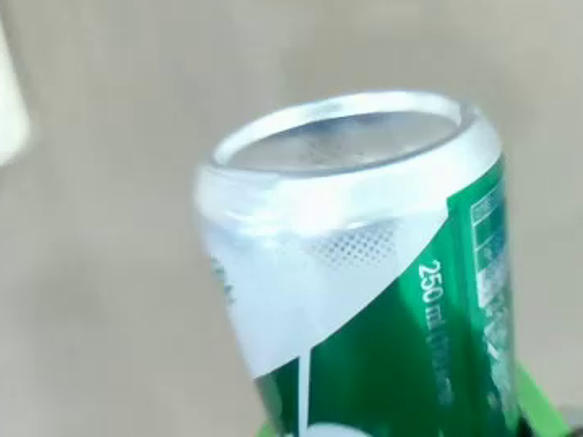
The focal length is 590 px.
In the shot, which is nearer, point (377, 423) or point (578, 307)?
point (377, 423)

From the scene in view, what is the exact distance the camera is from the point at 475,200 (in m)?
0.09

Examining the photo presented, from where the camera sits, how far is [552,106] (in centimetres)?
27.4

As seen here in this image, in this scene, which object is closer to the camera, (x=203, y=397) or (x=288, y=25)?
(x=288, y=25)

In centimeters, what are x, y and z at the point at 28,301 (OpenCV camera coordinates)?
(-15.2, 4.6, 31.5)

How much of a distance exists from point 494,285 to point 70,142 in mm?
248

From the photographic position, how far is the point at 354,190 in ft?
0.27

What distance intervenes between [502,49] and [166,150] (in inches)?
6.75

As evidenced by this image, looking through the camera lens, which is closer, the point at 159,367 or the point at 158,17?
the point at 158,17

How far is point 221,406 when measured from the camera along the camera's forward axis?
0.33 metres

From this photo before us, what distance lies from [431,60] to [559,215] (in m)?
0.11

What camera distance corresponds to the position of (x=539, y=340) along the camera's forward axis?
0.32 meters

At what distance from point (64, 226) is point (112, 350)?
0.08 metres

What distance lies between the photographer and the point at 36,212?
29.8cm

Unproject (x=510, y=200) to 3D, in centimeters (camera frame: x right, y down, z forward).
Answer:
(11.3, -1.0, 29.0)

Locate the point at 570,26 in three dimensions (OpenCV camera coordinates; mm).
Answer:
(137, -98, 260)

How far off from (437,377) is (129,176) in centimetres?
23.1

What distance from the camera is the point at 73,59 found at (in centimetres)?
27.3

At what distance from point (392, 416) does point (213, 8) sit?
0.727 ft

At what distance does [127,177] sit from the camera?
0.953ft

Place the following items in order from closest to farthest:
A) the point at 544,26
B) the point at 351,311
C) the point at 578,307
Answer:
the point at 351,311 → the point at 544,26 → the point at 578,307

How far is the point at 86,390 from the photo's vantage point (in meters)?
0.33

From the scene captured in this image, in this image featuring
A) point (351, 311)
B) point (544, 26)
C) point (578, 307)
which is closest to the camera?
point (351, 311)
